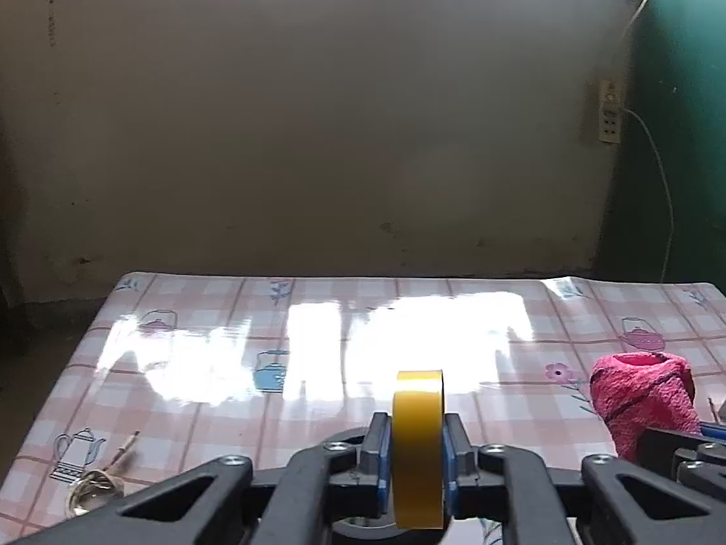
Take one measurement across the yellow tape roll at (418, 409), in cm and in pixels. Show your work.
Real size ≈ 5.0 cm
Opposite edges: (417, 371), (417, 528)
Apparent size = 528 - 371 = 157 px
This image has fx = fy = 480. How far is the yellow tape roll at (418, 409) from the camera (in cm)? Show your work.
Distance from the camera = focal length × real size / apparent size = 480 × 5.0 / 157 = 15.3 cm
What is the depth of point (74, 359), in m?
0.426
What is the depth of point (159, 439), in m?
0.366
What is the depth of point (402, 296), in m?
0.571
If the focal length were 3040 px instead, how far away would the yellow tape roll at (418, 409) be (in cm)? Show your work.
Distance from the camera = focal length × real size / apparent size = 3040 × 5.0 / 157 = 96.8 cm
